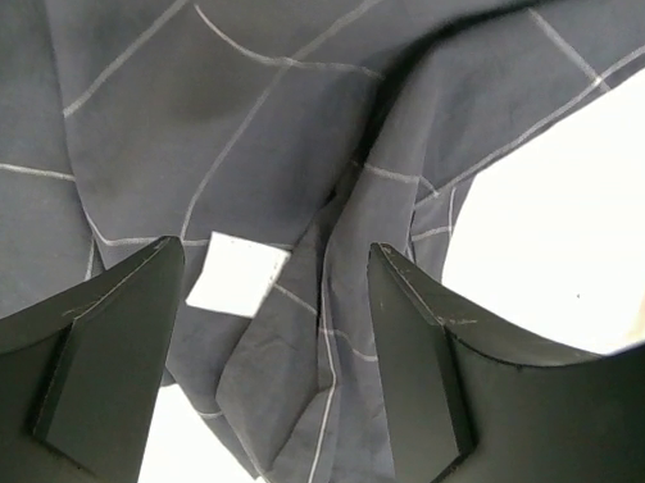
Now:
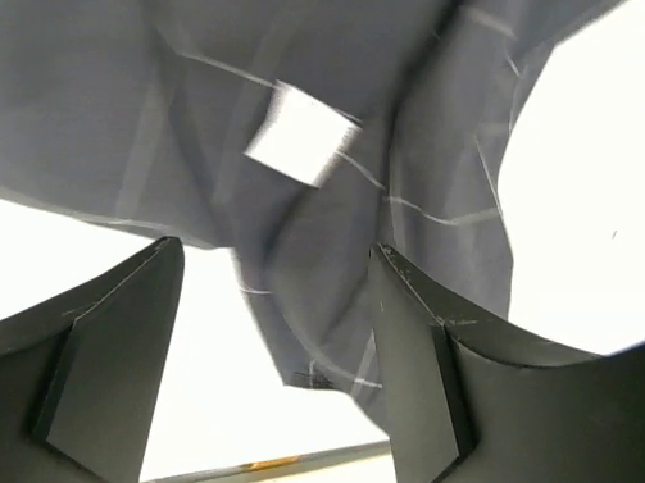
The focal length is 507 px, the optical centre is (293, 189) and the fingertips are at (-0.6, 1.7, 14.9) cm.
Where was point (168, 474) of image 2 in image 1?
out of view
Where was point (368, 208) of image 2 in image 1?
[307, 333]
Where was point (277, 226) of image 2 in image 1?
[224, 355]
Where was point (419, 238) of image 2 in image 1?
[350, 370]
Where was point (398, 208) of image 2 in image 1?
[330, 339]
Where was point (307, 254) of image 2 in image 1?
[249, 387]
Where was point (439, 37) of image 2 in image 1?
[357, 166]
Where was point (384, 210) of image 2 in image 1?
[319, 339]
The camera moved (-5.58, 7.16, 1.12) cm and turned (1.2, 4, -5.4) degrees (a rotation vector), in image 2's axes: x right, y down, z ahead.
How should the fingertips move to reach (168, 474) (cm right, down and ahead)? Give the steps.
Match in image 1: out of view, so can't triangulate
Depth ~ 32.4 cm
Right of the camera ~ -8.1 cm
Down from the camera ~ 18.6 cm
Offset = (right, down, depth) - fingertips = (-8.1, 18.6, 32.4) - (-0.6, 1.7, 14.9) = (-7.5, 16.9, 17.5) cm
Would the fingertips close on that exact spot? no
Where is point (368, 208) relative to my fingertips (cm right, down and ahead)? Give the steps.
Match in image 1: (307, 333)
Lens distortion: small
Corrected for the turn = (307, 333) rotated by (-1.2, -4, 5.4) degrees = (257, 344)
Parallax in y = 344 - 208 = 136 px
Pixels from centre = 344 - 189 = 155 px
Depth = (focal length * move down - pixels from centre * move ahead) / parallax = (507 * 7.16 - 155 * 1.12) / 136 = (3630.12 - 173.6) / 136 = 3456.52 / 136 = 25.4 cm
Right of the camera = (x - centre x) * depth / focal length = (368 - 293) * 25.4 / 507 = 3.8 cm
Down from the camera = (y - centre y) * depth / focal length = (208 - 189) * 25.4 / 507 = 1.0 cm
Offset = (right, down, depth) - fingertips = (3.8, 1.0, 25.4) - (-0.6, 1.7, 14.9) = (4.4, -0.7, 10.5) cm
Would the fingertips close on that exact spot? no
